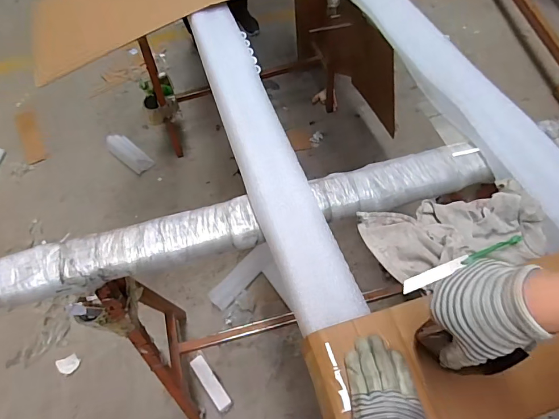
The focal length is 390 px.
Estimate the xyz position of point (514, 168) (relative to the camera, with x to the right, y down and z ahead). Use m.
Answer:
(0.405, -0.071, 0.675)

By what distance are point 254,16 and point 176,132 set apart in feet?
3.232

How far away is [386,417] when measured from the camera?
0.422 m

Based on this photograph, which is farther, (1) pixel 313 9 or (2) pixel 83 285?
(1) pixel 313 9

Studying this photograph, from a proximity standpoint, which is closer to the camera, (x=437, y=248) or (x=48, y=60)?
(x=437, y=248)

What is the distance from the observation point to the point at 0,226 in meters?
1.696

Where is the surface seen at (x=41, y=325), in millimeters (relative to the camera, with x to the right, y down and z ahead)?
(-898, 438, 1447)

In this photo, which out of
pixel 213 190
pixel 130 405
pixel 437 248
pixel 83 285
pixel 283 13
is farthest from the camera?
pixel 283 13

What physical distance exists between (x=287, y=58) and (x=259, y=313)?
161.7cm

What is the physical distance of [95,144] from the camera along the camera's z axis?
6.267 feet

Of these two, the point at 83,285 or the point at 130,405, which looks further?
the point at 130,405

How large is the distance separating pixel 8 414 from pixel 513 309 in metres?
1.608

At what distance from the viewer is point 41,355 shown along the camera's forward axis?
1401 millimetres

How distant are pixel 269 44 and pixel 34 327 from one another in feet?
6.469

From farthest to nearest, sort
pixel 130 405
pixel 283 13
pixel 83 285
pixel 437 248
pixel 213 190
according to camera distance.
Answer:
pixel 283 13, pixel 213 190, pixel 130 405, pixel 83 285, pixel 437 248

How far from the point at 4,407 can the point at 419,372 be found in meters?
1.467

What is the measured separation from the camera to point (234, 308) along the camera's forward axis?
1.430 meters

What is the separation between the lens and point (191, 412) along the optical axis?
117.8 centimetres

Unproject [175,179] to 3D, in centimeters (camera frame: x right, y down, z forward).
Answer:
(-49.3, -14.1, 182.9)

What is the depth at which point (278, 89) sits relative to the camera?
2103 millimetres

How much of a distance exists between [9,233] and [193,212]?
143.0 cm

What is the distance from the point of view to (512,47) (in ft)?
6.984

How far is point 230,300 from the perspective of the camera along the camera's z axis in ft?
4.733
